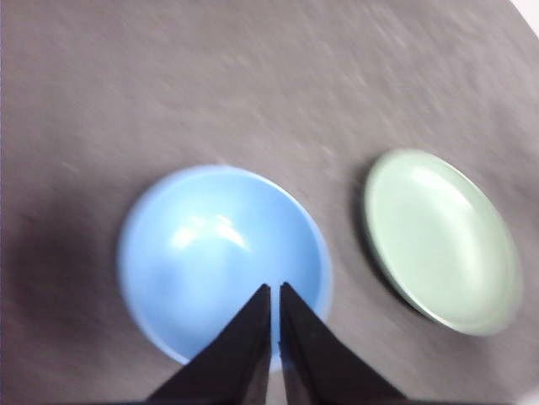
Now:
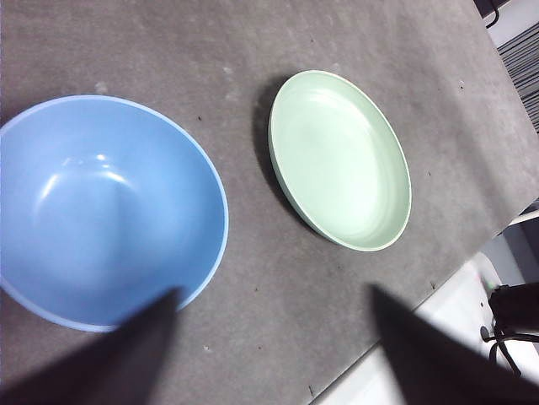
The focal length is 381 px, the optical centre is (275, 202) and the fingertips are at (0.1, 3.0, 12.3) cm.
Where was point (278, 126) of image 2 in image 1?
[377, 203]
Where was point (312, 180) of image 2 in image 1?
[407, 255]
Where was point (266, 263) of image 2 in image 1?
[357, 332]
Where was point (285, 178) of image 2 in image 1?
[382, 251]
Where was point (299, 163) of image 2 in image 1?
[394, 237]
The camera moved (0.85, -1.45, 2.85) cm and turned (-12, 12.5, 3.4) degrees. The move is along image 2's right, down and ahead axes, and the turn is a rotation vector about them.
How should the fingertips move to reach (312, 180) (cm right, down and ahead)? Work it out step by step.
Same point in image 1: (407, 255)
Lens distortion: small, but there's too little parallax to triangulate reliably
Estimated depth ≈ 38.0 cm
Right of the camera = (x − centre x) × depth / focal length = (312 − 275) × 38.0 / 381 = 3.7 cm
Down from the camera = (y − centre y) × depth / focal length = (180 − 202) × 38.0 / 381 = -2.2 cm
Offset = (right, down, depth) − fingertips = (3.7, -2.2, 38.0) − (0.1, 3.0, 12.3) = (3.6, -5.2, 25.7) cm
If I closed now, would that point be between the fingertips? no
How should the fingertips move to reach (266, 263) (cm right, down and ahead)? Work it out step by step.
Same point in image 1: (357, 332)
Lens distortion: small
Corrected for the turn = (357, 332) rotated by (12, -12.5, -3.4) degrees = (275, 243)
Parallax in y = 243 − 263 = -20 px
Pixels from centre = 243 − 202 = 41 px
Depth = (focal length × move down − pixels from centre × move ahead) / parallax = (381 × (-1.45) − 41 × 2.85) / (-20) = (-552.45 − 116.85) / (-20) = -669.3 / (-20) = 33.5 cm
Right of the camera = (x − centre x) × depth / focal length = (266 − 275) × 33.5 / 381 = -0.8 cm
Down from the camera = (y − centre y) × depth / focal length = (263 − 202) × 33.5 / 381 = 5.4 cm
Offset = (right, down, depth) − fingertips = (-0.8, 5.4, 33.5) − (0.1, 3.0, 12.3) = (-0.9, 2.4, 21.2) cm
If I closed now, would that point be between the fingertips? no
